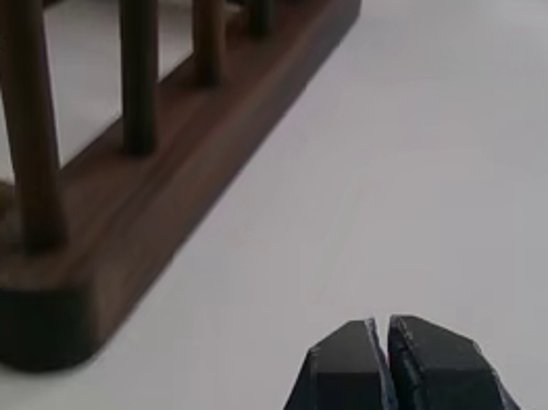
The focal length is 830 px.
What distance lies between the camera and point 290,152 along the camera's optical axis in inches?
8.82

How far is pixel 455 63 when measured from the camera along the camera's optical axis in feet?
0.926

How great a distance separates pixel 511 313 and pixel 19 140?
0.105 m

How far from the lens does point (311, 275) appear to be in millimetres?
180

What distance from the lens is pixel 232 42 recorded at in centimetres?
23.6

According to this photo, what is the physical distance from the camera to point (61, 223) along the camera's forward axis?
0.149 meters

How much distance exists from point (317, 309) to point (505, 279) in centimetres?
4.5

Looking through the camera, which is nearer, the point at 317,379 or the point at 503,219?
the point at 317,379

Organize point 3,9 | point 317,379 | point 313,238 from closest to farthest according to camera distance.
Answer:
point 317,379
point 3,9
point 313,238

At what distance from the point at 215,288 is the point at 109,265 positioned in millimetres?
30

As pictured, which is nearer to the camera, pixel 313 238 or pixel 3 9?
pixel 3 9

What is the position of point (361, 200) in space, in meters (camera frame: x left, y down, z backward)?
(-0.022, -0.001, -0.207)

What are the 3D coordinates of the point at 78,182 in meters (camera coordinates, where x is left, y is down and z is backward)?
(0.040, -0.004, -0.169)

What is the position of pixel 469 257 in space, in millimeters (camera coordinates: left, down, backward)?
(-46, 12, -189)

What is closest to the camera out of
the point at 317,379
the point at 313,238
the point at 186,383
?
the point at 317,379

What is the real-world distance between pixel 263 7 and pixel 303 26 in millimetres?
18

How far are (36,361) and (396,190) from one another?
0.340 feet

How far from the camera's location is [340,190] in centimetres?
21.0

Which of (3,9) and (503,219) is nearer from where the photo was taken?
(3,9)

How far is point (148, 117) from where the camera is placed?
0.578 feet

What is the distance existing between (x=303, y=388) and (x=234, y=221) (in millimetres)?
117

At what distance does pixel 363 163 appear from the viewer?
0.222 metres

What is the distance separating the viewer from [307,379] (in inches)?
3.17
